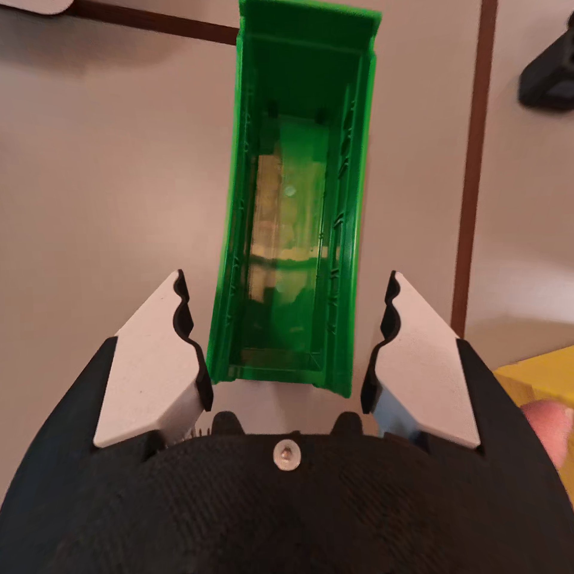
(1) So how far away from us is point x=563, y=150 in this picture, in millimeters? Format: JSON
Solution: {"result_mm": 299}
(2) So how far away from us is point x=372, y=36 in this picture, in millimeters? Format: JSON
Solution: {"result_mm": 183}
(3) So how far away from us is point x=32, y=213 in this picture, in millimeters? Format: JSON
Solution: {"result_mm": 255}
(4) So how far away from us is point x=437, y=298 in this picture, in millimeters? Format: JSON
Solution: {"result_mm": 283}
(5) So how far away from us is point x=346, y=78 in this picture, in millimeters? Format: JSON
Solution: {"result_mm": 220}
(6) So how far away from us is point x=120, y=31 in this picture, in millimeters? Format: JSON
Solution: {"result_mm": 265}
